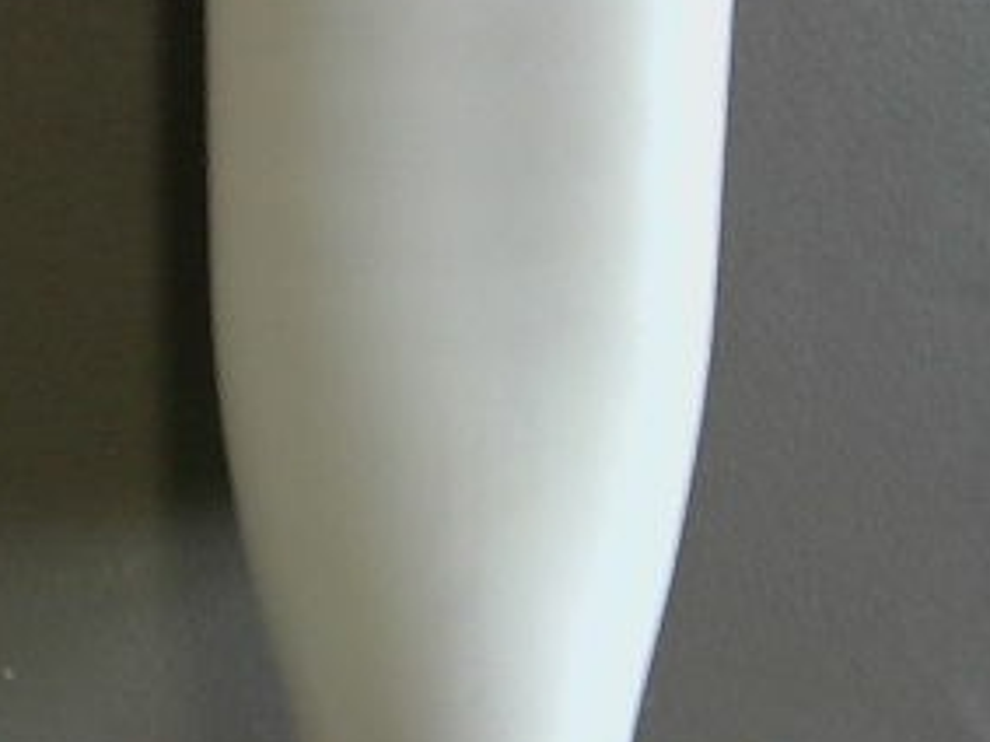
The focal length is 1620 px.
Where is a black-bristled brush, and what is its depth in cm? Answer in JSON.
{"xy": [470, 36], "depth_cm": 11.6}
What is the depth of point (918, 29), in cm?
17.9
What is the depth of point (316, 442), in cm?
12.1
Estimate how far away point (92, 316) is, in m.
0.18
